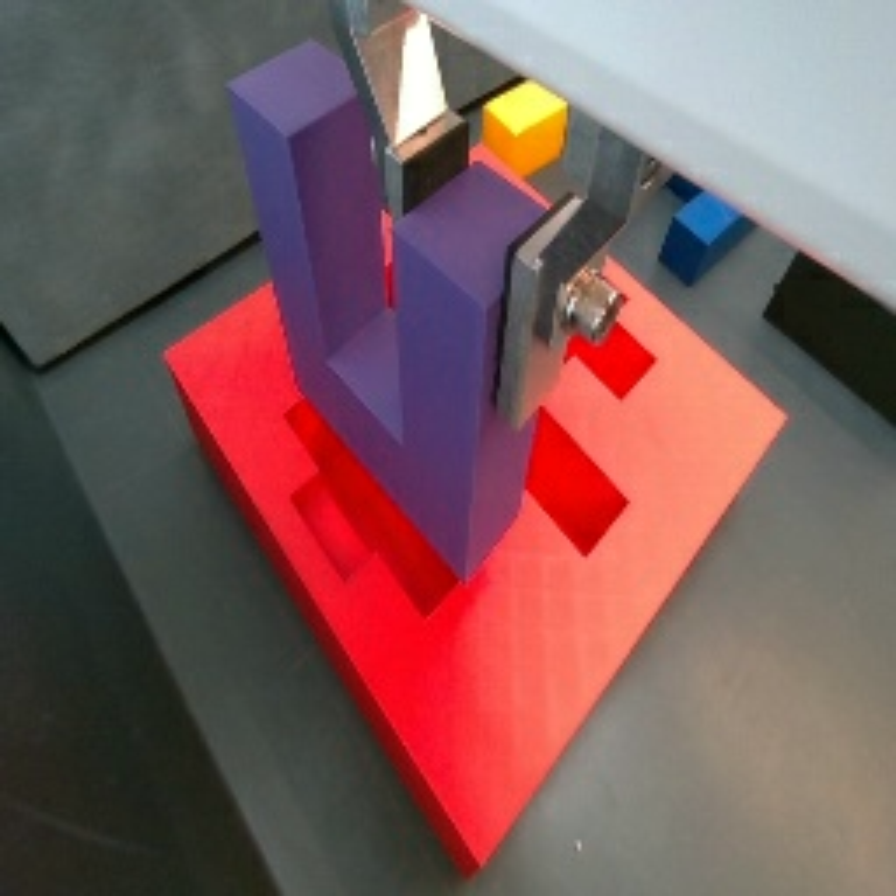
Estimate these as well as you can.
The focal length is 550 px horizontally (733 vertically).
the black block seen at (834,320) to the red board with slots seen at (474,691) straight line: 31.8 cm
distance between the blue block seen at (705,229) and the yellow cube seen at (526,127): 14.3 cm
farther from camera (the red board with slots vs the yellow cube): the yellow cube
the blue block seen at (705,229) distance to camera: 38.7 cm
